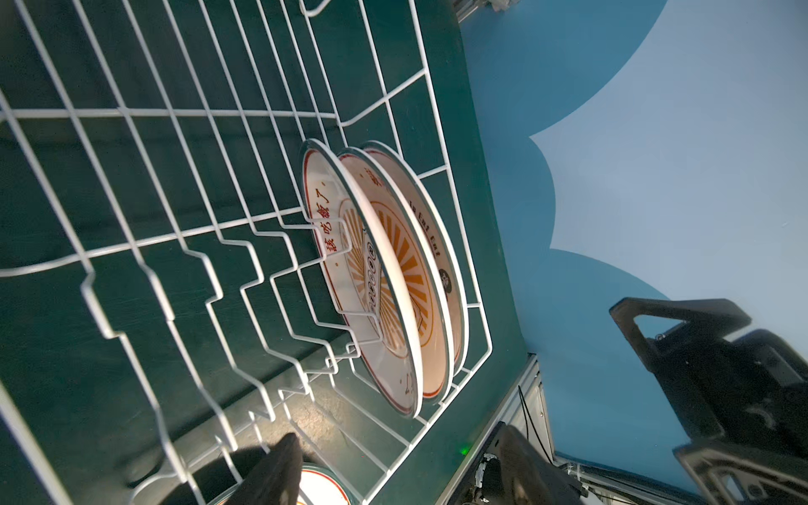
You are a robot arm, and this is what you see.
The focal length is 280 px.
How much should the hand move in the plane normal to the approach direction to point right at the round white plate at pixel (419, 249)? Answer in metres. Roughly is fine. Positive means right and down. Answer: [0.01, -0.03]
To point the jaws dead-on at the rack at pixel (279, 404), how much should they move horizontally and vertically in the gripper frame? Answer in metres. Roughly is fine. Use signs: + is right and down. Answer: [-0.11, 0.14]
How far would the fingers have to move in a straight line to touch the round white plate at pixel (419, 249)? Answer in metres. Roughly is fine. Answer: 0.08
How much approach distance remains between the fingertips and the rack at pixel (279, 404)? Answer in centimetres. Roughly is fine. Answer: 12
